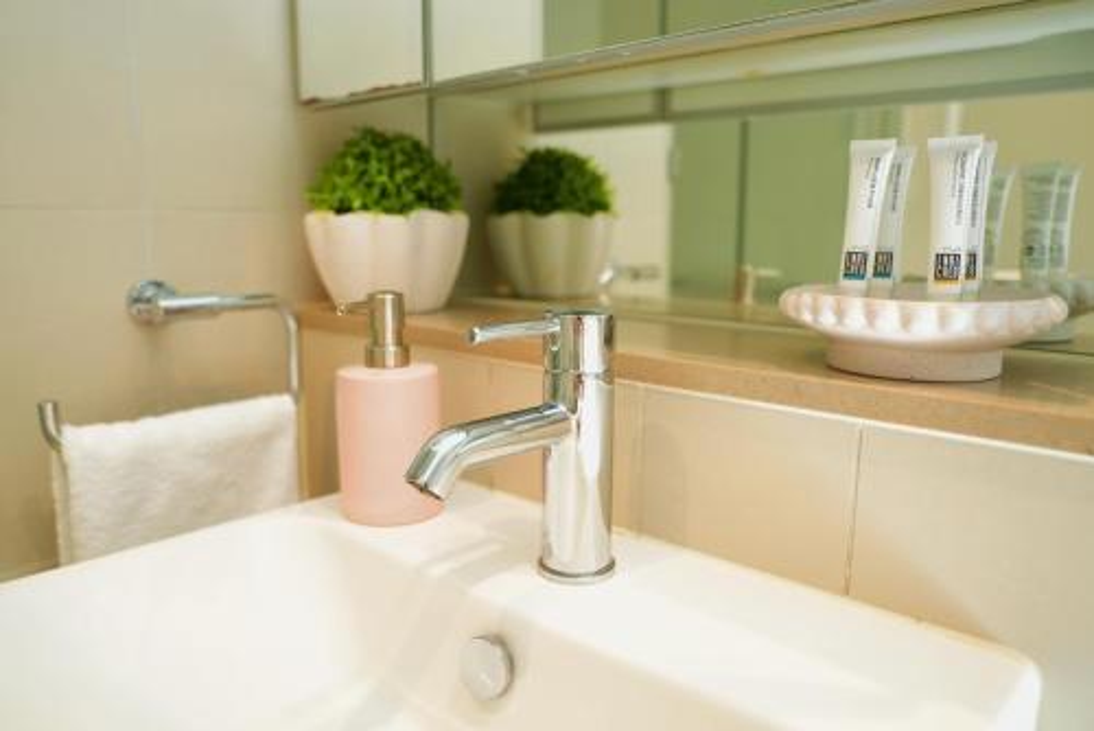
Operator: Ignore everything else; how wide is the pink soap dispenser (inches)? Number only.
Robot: 2.9
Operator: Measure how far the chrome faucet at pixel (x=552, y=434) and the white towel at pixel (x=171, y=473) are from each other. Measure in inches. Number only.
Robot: 13.6
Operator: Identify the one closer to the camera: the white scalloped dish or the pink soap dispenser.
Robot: white scalloped dish
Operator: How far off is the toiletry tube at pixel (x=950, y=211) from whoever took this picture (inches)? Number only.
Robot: 28.0
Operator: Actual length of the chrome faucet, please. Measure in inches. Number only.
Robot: 6.8
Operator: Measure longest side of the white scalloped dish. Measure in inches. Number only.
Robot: 6.8
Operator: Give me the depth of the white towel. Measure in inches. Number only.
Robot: 35.6
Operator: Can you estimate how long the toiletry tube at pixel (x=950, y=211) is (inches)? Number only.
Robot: 3.9
